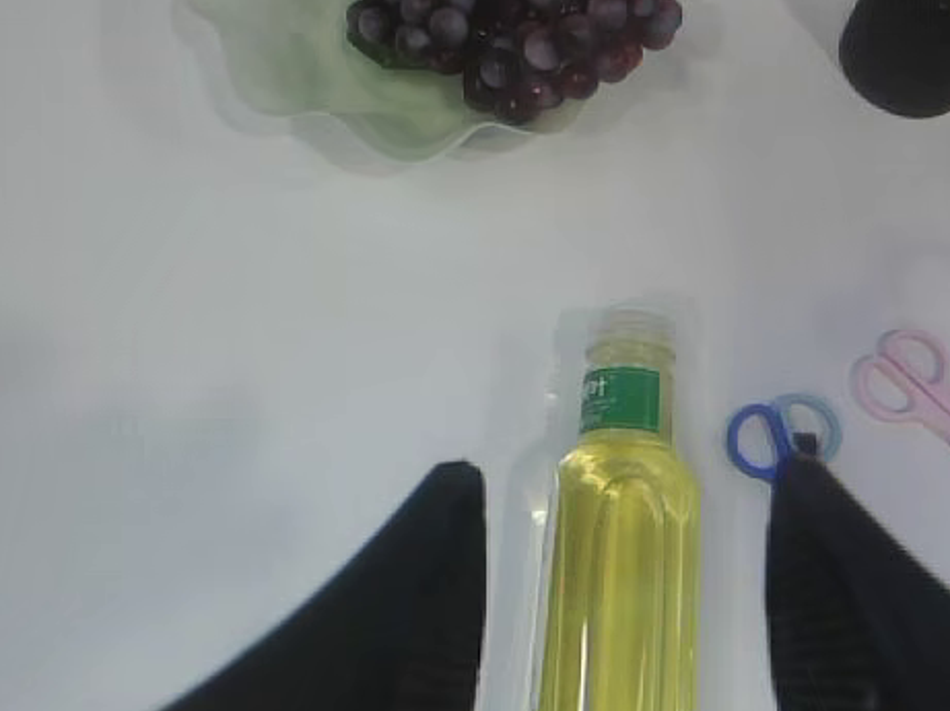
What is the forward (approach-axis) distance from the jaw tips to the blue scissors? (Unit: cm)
roughly 32.1 cm
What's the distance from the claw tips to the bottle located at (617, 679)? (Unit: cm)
roughly 30.3 cm
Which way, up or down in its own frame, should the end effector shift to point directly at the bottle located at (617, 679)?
down
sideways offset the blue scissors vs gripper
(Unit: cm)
7.3 cm right
